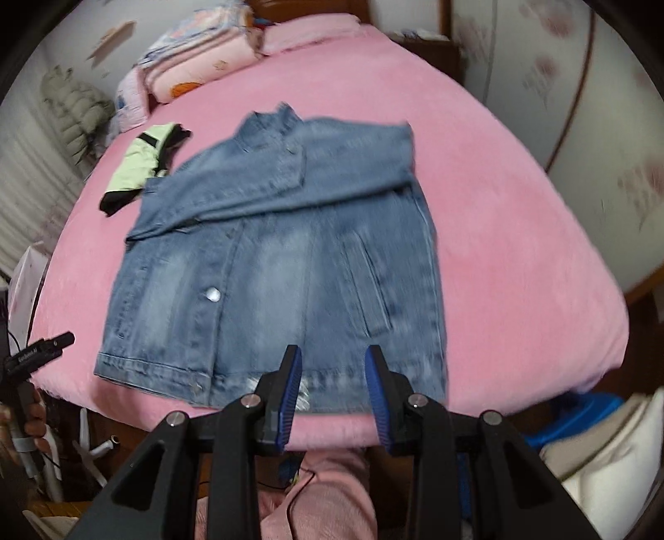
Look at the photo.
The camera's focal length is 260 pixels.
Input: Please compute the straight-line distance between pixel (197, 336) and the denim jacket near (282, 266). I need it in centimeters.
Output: The segment joining pixel (197, 336) and the denim jacket near (282, 266) has a length of 14 cm.
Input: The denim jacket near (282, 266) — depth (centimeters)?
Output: The distance from the camera to the denim jacket near (282, 266) is 30 cm.
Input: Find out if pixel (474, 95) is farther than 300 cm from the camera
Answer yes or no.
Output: no
